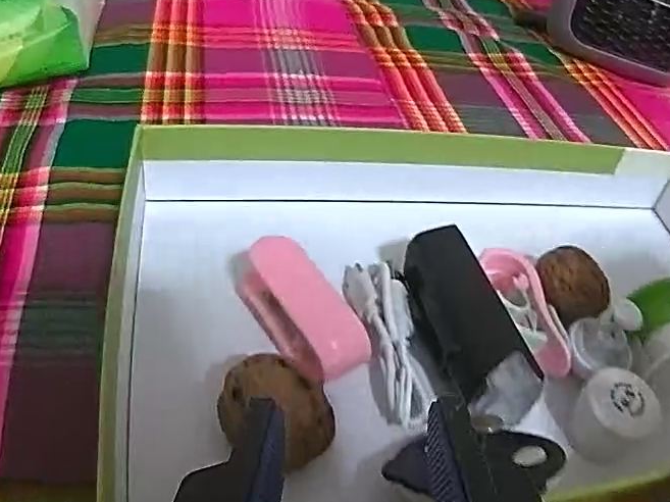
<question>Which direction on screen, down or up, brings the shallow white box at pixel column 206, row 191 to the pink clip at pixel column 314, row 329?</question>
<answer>down</answer>
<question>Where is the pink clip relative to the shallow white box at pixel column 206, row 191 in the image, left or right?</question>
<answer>right</answer>
